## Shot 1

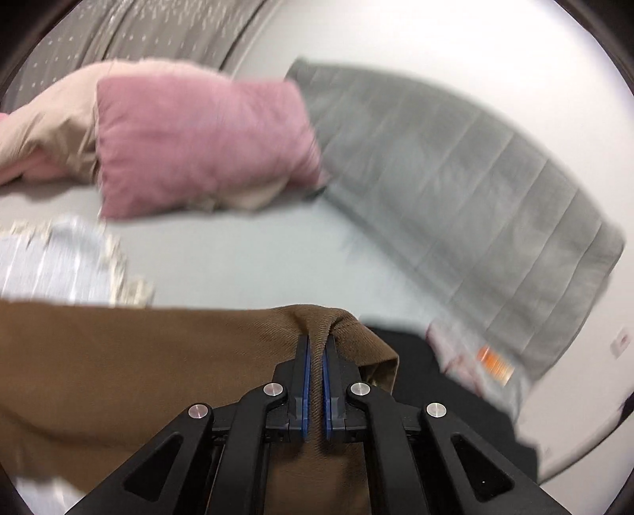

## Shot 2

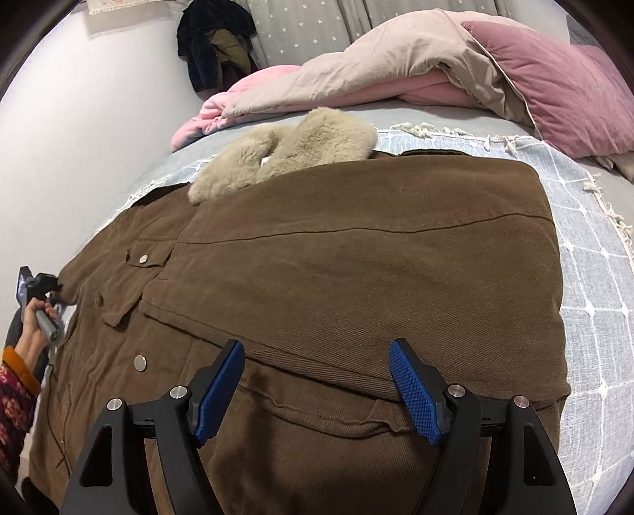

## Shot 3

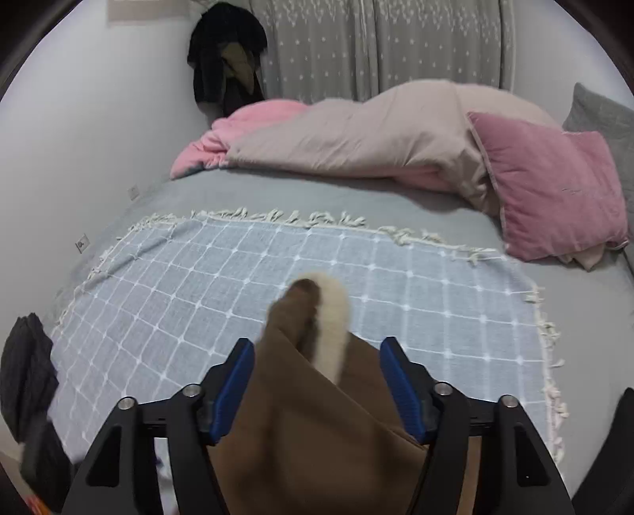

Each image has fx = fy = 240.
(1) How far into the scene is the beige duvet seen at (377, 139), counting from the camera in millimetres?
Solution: Somewhere near 553 millimeters.
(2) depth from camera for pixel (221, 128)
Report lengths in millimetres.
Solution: Roughly 862 millimeters.
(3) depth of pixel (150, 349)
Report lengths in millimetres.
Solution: Maybe 344 millimeters.
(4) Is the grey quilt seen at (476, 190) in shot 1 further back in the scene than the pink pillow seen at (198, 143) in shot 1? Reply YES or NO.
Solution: YES.
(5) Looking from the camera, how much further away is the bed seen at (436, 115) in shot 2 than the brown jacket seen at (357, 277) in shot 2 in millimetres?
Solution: The gap is 241 millimeters.
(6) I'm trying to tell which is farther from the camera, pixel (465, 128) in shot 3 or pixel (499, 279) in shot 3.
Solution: The farther one is pixel (465, 128) in shot 3.
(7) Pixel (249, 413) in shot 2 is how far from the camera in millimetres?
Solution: 118 millimeters, roughly.
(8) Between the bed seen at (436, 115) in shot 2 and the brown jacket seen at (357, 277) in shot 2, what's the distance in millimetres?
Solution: Around 480 millimeters.
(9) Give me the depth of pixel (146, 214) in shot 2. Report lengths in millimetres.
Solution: I'd estimate 353 millimeters.
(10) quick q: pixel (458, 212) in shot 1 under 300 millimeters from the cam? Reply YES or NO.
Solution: NO.
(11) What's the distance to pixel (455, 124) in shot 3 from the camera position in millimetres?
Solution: About 490 millimeters.
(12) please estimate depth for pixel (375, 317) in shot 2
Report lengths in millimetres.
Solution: I'd estimate 132 millimeters.
